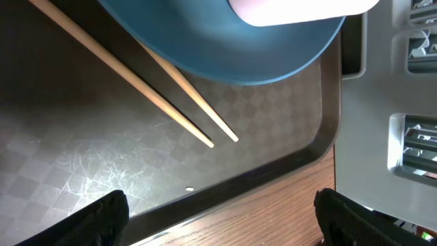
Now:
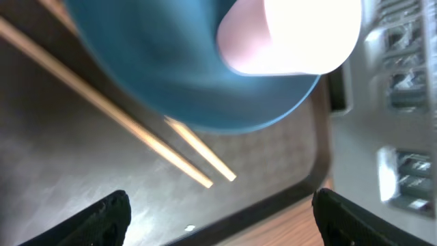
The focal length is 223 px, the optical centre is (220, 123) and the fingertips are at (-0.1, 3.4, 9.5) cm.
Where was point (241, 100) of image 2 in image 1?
[250, 53]
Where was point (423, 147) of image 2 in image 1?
out of view
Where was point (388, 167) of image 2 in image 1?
[397, 136]
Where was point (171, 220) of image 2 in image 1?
[170, 180]
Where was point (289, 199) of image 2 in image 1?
[292, 164]
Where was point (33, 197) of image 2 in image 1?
[21, 148]
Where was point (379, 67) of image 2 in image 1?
[405, 23]
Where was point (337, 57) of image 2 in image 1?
out of view
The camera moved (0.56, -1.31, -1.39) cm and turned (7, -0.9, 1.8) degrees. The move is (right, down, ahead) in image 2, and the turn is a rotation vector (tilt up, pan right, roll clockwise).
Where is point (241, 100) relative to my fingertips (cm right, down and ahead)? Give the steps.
Same point in image 1: (250, 53)
Lens distortion: small
Without the rotation = (250, 53) rotated by (-7, 0.9, -1.8) degrees = (251, 81)
Disparity in y = 81 - 100 = -19 px
Pixels from centre = 81 - 123 = -42 px
Depth = (focal length × move down - pixels from centre × move ahead) / disparity = (223 × (-1.31) - (-42) × (-1.39)) / (-19) = (-292.13 - 58.38) / (-19) = -350.51 / (-19) = 18.4 cm
Right of the camera = (x - centre x) × depth / focal length = (241 - 220) × 18.4 / 223 = 1.7 cm
Down from the camera = (y - centre y) × depth / focal length = (100 - 123) × 18.4 / 223 = -1.9 cm
Offset = (right, down, depth) - fingertips = (1.7, -1.9, 18.4) - (-0.1, 3.4, 9.5) = (1.8, -5.3, 8.9) cm
Is that point where the fingertips would close? no
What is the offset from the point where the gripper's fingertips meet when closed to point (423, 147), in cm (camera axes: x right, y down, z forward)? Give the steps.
Same point in image 1: out of view, so can't triangulate
Depth ≈ 18.5 cm
Right of the camera ≈ 17.1 cm
Down from the camera ≈ 2.1 cm
Offset = (right, down, depth) - fingertips = (17.1, 2.1, 18.5) - (-0.1, 3.4, 9.5) = (17.2, -1.3, 9.0) cm
Is that point where the fingertips would close? no
